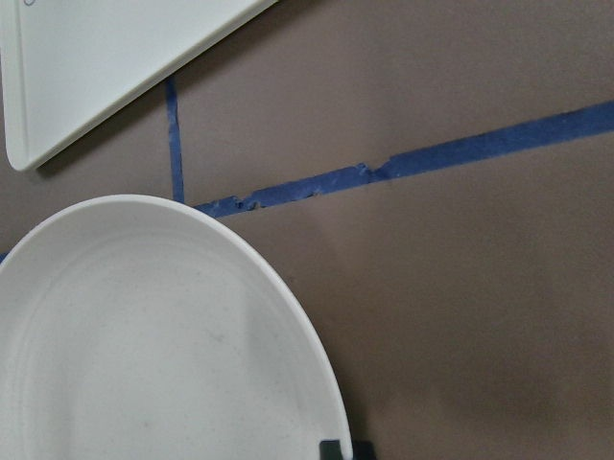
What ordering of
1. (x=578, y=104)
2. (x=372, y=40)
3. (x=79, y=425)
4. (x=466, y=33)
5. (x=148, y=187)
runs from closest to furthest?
(x=578, y=104)
(x=466, y=33)
(x=372, y=40)
(x=79, y=425)
(x=148, y=187)

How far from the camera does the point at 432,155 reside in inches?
6.93

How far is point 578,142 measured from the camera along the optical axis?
0.15 m

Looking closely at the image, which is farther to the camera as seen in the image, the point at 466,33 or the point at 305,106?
the point at 305,106

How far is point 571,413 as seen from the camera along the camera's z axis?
147 mm

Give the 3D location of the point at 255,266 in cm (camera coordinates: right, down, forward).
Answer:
(-2.1, 1.5, 17.8)

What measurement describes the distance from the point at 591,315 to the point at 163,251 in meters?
0.17

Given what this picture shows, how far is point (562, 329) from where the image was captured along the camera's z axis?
5.86 inches

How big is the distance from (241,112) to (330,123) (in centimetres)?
5.8

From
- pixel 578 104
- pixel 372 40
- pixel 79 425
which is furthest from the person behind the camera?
pixel 79 425

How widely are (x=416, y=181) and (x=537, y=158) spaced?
4.4 cm

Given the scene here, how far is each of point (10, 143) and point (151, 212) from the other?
0.888ft

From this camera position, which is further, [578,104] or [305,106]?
[305,106]

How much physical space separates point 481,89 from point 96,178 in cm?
26.5

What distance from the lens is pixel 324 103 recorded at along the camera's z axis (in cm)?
20.6

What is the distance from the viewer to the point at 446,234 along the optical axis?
172 mm

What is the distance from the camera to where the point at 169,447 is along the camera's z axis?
217 mm

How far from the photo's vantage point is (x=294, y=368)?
18.0 cm

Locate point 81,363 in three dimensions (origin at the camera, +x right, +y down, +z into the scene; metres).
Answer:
(-0.123, 0.073, 0.240)

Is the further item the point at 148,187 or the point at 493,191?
the point at 148,187

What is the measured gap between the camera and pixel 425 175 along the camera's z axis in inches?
6.98

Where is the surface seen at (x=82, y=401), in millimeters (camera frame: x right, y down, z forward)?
(-123, 94, 240)

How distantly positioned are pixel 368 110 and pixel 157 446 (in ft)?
0.63
